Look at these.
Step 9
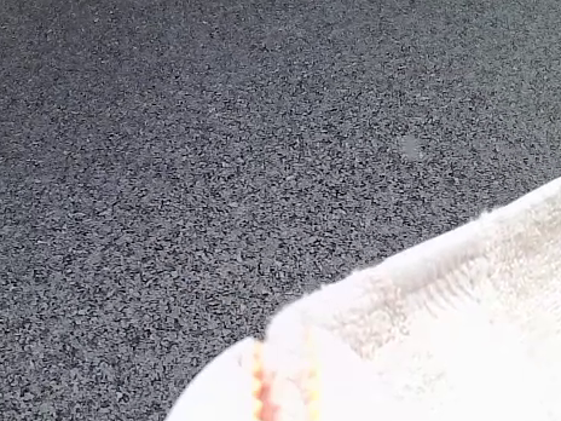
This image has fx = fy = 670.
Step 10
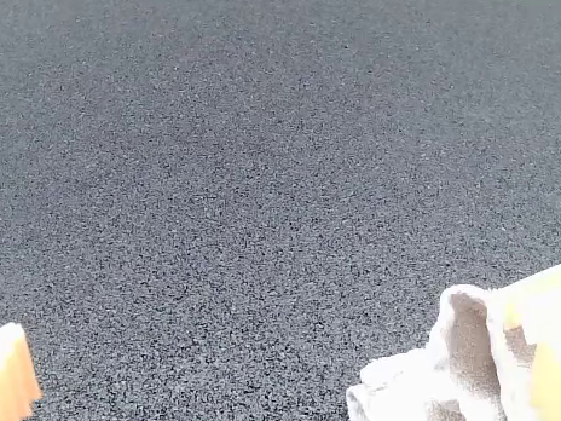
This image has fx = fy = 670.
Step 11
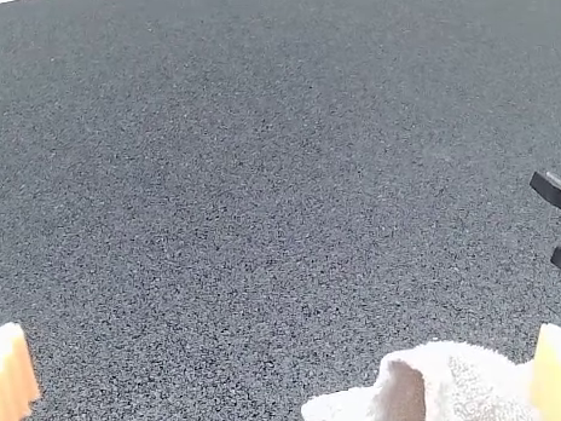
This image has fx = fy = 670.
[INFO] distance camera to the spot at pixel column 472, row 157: 47cm
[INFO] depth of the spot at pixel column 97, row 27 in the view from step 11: 61cm
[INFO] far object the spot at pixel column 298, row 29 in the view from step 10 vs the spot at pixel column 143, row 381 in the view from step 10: The spot at pixel column 298, row 29 in the view from step 10
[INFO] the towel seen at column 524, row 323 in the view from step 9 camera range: 22cm
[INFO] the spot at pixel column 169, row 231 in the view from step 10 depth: 36cm
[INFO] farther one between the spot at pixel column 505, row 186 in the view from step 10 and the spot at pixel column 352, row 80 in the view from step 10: The spot at pixel column 352, row 80 in the view from step 10
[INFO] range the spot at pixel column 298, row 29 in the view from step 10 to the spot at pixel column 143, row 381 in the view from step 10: 34cm
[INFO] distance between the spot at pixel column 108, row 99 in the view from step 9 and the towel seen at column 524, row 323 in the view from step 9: 20cm
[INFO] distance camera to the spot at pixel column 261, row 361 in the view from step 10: 30cm
